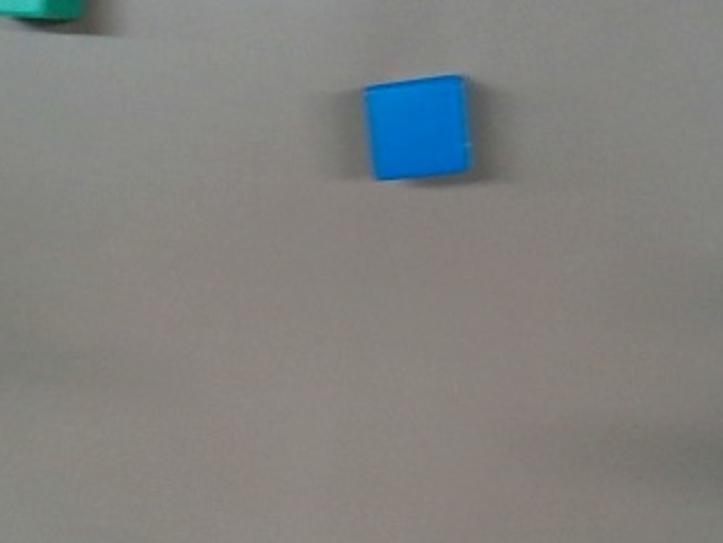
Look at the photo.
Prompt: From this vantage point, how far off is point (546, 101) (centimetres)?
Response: 50.6 centimetres

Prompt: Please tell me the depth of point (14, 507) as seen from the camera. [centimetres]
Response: 62.1 centimetres

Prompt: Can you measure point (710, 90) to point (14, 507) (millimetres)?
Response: 532 millimetres

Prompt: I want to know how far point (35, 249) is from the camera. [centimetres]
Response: 57.2 centimetres

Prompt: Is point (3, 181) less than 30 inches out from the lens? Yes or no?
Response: yes

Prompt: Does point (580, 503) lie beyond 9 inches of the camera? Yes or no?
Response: yes

